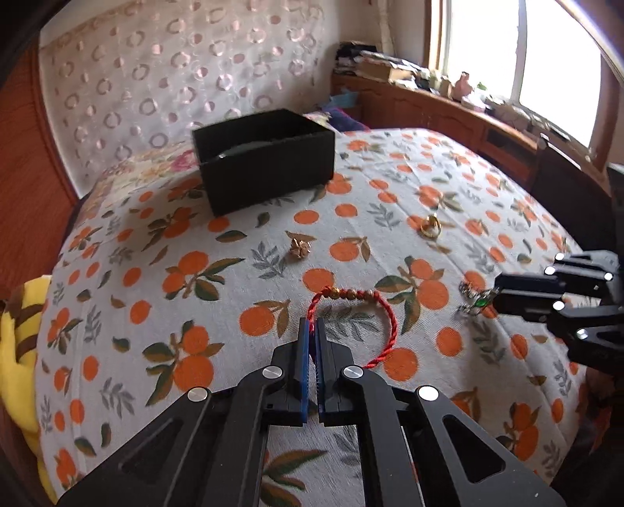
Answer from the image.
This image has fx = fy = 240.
Question: Is the black open box near (268, 171) less than 30 centimetres from the camera? (Y/N)
Answer: Y

Question: From where the camera stands, is pixel (241, 368) or the orange-print bedspread near (234, 312) closer?
Answer: pixel (241, 368)

Question: Using depth, how far is the black open box near (268, 171) from the green stone near (481, 303) in cm?
Answer: about 20.0 centimetres

Question: Depth reading at pixel (347, 435) in cm?
Answer: about 9.9 centimetres

Question: Less than 30 centimetres between the lens and the green stone near (481, 303)? (Y/N)
Answer: Y

Question: In this picture, how far from the camera is pixel (353, 274) in cm?
Answer: about 16.4 centimetres

